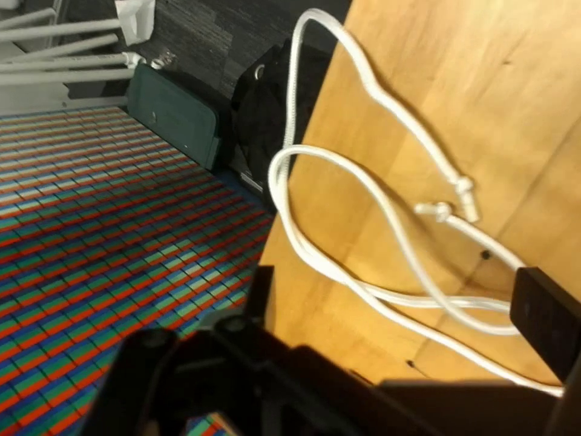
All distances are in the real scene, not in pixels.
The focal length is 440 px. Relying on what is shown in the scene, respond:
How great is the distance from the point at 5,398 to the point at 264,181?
938 millimetres

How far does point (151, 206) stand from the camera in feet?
3.830

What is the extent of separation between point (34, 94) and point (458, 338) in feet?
5.421

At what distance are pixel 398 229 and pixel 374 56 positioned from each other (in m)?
0.107

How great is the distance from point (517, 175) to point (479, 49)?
0.071 metres

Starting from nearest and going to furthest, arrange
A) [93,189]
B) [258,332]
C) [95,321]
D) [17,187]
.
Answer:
[258,332] → [95,321] → [17,187] → [93,189]

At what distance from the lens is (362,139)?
28.5cm

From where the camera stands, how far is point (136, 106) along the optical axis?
63.67 inches

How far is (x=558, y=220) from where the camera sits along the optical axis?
235 millimetres

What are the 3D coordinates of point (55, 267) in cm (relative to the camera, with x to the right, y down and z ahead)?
(-45.5, 9.7, 88.3)

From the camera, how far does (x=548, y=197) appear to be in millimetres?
234

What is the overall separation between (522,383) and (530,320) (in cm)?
15.6

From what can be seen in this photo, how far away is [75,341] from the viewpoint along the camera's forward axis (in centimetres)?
75.7

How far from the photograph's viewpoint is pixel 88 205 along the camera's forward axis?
3.572 feet

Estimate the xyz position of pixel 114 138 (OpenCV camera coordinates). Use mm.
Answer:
(-562, -255, 1453)

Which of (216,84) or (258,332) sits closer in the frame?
(258,332)

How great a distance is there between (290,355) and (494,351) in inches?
9.02

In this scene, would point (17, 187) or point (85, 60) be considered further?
point (85, 60)

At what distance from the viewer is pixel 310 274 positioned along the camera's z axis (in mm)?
340

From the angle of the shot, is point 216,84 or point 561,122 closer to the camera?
point 561,122

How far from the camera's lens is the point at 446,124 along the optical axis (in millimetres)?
253

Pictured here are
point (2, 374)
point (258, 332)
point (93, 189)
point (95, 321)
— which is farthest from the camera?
point (93, 189)

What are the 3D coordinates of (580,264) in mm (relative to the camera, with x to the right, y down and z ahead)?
(159, 25, 235)
